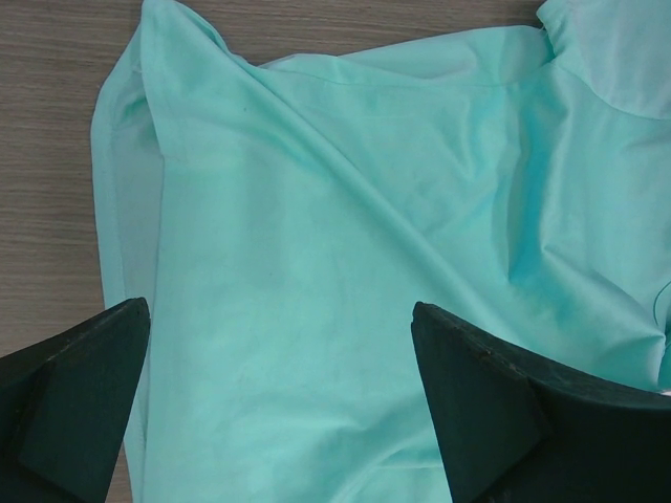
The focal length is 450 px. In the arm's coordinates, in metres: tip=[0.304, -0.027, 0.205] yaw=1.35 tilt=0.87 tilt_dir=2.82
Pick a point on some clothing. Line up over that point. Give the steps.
Clothing: at (347, 241)
Spot straight below the gripper: (250, 276)
Error right in the image ≈ 0.073 m
Error up in the image ≈ 0.027 m
Image right, in the arm's axes = (cos(yaw), sin(yaw)) = (cos(1.35), sin(1.35)) = (0.219, 0.976)
Image up, in the arm's axes = (-sin(yaw), cos(yaw)) = (-0.976, 0.219)
Move = error right * image right + error up * image up = 0.073 * (0.219, 0.976) + 0.027 * (-0.976, 0.219) = (-0.010, 0.077) m
New position = tip + move = (0.304, -0.027) + (-0.010, 0.077) = (0.294, 0.050) m
Length of the move = sqrt((-0.010)^2 + 0.077^2) = 0.078 m
Already lined up (within 0.02 m)? 0.078 >= 0.02, so no
